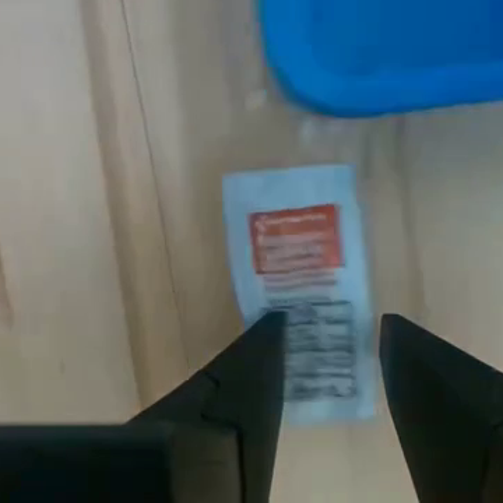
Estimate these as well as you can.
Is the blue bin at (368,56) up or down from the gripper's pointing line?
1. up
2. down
1. up
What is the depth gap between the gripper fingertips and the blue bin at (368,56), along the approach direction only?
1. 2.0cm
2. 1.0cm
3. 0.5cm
1. 2.0cm
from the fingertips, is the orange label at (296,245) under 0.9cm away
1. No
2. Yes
1. No
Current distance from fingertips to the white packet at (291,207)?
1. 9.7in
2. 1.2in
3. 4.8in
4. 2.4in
2. 1.2in
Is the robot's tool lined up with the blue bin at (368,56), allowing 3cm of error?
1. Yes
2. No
2. No
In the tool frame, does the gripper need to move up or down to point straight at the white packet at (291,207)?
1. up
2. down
1. up
